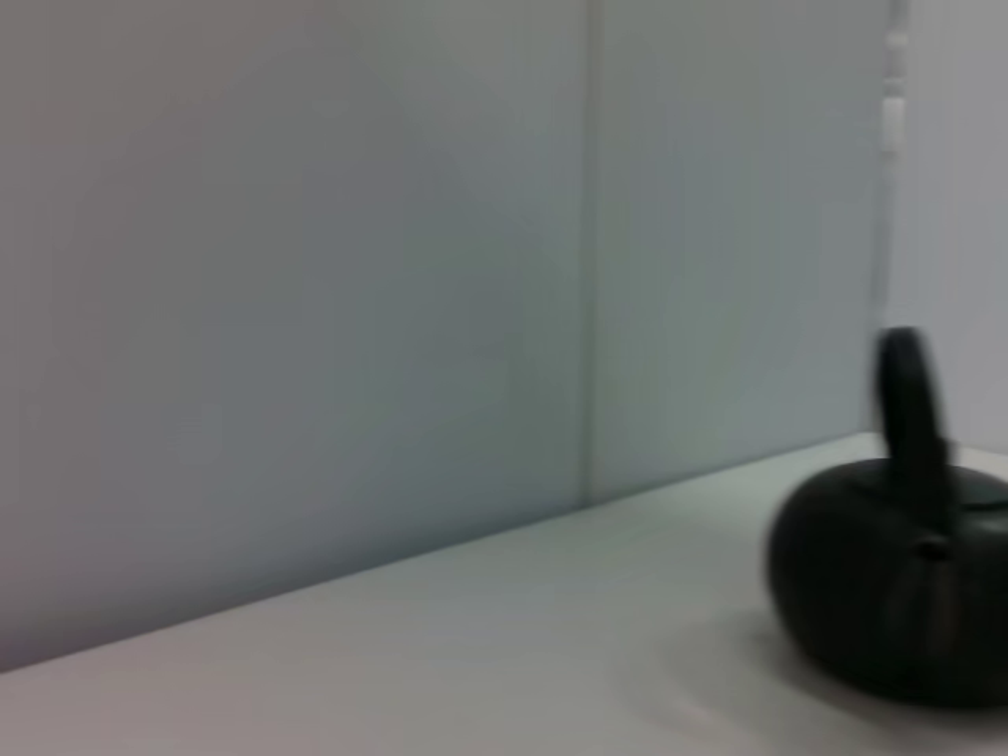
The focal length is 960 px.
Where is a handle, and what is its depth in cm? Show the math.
Location: (911, 424)
Edges: (898, 330), (929, 527)
Size in the image = √((929 − 898)² + (527 − 330)²) = 199 px
True size ≈ 8.4 cm
Distance from the camera = focal length × true size / size in the image = 960 × 8.4 / 199 = 40.5 cm
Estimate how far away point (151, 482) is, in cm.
45.8
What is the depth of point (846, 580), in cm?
39.8
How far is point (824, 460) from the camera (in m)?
0.806
